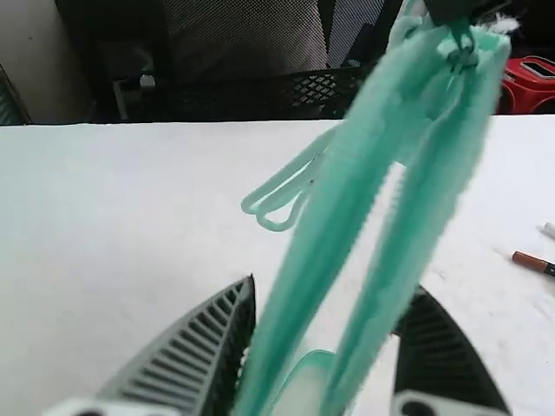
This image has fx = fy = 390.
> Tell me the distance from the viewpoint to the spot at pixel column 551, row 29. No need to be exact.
About 198 cm.
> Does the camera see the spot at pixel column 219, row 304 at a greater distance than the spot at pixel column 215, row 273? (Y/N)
N.
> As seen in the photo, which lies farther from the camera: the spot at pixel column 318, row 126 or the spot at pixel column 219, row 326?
The spot at pixel column 318, row 126.
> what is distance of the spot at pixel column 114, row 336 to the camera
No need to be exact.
About 27 cm.
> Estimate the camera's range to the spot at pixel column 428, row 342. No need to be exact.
About 10 cm.
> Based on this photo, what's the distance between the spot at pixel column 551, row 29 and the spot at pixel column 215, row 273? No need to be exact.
About 240 cm.
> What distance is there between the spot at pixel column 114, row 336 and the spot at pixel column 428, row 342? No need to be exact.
About 23 cm.
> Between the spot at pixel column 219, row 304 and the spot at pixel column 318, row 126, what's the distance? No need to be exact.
About 42 cm.
